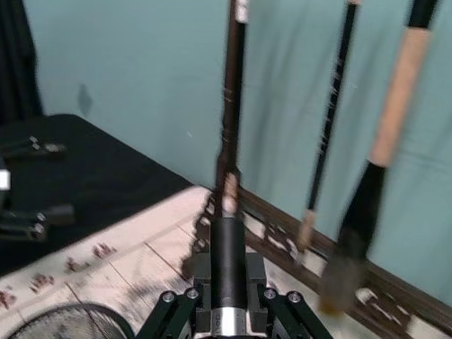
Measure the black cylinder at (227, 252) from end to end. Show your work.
Actual size ≈ 3.9 cm
Endpoints: (227, 217), (229, 306)
Size in pixels = √((229 − 227)² + (306 − 217)²) = 89 px
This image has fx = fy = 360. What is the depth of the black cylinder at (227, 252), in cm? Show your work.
Distance = focal length × actual size / size in pixels = 360 × 3.9 / 89 = 15.8 cm
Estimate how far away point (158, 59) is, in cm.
54.4
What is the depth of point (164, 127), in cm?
58.4
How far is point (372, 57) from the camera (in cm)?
32.3
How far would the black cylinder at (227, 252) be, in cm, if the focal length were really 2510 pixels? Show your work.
Distance = focal length × actual size / size in pixels = 2510 × 3.9 / 89 = 110.0 cm
